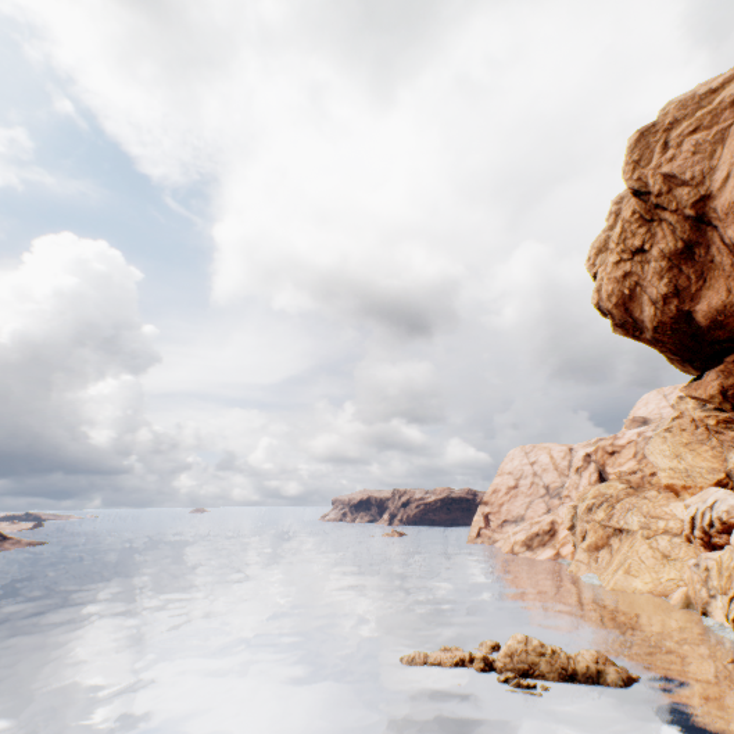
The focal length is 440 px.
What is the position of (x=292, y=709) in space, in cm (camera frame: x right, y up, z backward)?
(-490, -2250, -2761)

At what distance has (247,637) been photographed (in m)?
41.9

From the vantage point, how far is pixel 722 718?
25.9m

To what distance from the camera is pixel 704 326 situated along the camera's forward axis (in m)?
20.8

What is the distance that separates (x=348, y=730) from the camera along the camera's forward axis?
985 inches

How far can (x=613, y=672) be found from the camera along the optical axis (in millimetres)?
30913

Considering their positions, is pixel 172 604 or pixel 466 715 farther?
pixel 172 604

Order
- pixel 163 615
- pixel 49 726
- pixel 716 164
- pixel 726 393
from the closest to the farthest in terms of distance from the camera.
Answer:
pixel 716 164
pixel 726 393
pixel 49 726
pixel 163 615

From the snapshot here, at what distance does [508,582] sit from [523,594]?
846 centimetres

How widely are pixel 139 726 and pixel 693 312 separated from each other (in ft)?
126

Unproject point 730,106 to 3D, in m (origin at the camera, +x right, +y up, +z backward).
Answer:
(15.75, 11.18, -19.94)

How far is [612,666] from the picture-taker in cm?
3190

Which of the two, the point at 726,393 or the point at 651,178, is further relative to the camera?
the point at 651,178

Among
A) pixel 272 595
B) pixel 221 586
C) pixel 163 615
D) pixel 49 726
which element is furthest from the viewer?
pixel 221 586

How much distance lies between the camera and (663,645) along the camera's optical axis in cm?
3829

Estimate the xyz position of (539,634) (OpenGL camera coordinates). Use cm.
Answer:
(1687, -2644, -4183)

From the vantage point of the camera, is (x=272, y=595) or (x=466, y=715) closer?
(x=466, y=715)

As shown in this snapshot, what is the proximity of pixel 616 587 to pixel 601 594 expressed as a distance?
4042 mm

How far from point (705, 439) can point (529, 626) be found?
1634 inches

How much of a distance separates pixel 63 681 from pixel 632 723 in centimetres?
3974

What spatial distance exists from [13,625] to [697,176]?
7018 cm

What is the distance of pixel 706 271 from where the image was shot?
802 inches

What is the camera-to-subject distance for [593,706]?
27.5m
